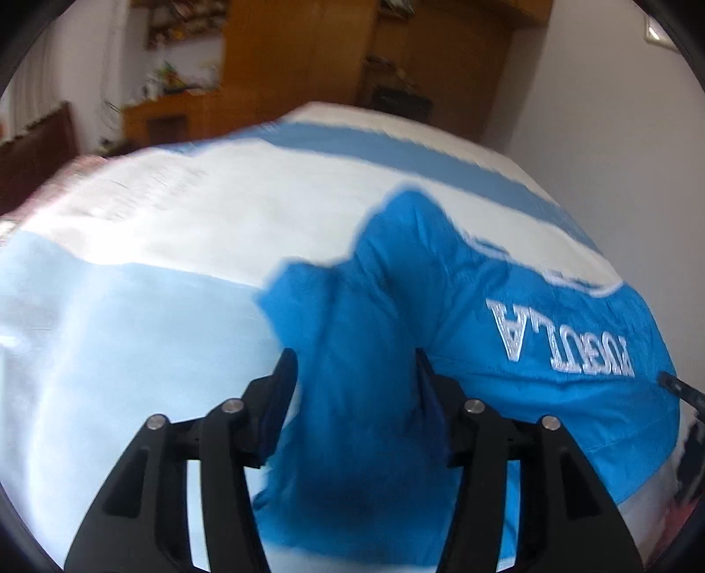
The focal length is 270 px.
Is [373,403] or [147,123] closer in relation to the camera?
[373,403]

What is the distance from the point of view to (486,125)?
2.140 m

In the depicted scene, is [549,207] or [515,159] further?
[515,159]

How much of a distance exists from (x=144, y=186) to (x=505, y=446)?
482mm

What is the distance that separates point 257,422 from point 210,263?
0.627ft

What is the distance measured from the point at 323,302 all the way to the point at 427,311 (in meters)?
0.061

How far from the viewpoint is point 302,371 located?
0.107m

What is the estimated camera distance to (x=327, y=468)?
81 millimetres

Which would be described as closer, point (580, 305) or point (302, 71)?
point (580, 305)

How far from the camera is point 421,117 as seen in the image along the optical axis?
1578mm

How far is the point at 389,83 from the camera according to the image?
1729 millimetres

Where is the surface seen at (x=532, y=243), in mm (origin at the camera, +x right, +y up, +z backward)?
(317, 79, -391)

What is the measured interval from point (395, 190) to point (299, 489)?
0.398 m

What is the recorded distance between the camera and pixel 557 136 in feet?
3.806

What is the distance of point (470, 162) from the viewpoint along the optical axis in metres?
0.693

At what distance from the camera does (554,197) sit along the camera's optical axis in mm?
1273

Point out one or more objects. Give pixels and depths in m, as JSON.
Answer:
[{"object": "bright blue padded jacket", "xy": [507, 353], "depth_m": 0.146}]

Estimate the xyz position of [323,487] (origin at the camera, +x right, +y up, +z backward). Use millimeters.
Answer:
(-10, -71, -77)
